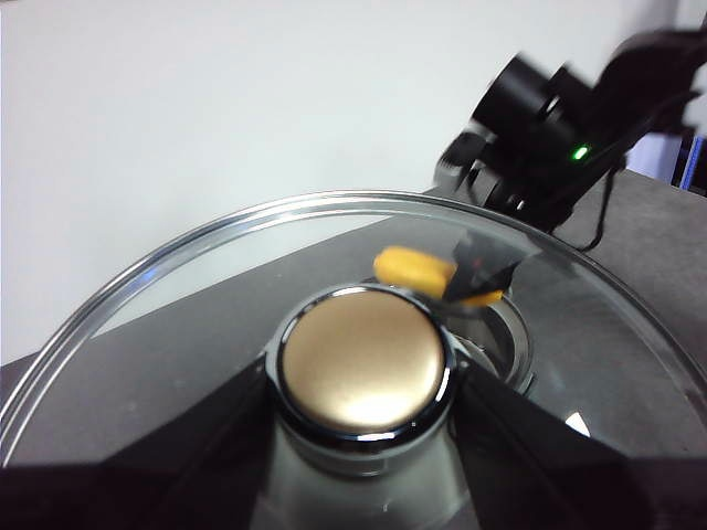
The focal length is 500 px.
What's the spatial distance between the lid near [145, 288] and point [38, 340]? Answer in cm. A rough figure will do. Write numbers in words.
Seventy-one centimetres.
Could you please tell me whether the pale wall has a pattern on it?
No, it looks plain.
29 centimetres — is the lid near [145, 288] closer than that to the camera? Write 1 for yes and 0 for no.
1
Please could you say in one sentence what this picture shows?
It shows a close view of a see-through lid with a round knob, with a metal container, a yellow-orange item and black robotic equipment behind it on a grey surface.
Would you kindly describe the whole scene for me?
A clear lid with a metal rim and a shiny, gold-toned knob fills the foreground. Behind it, a metal container and a yellow-orange object rest on a dark grey surface. A black robotic device with a small green light stands at the upper right, against a pale wall.
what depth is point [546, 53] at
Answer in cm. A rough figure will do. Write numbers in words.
One hundred three centimetres.
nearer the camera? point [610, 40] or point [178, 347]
Point [178, 347].
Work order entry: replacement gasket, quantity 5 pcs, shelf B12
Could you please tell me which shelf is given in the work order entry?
The shelf given is B12.
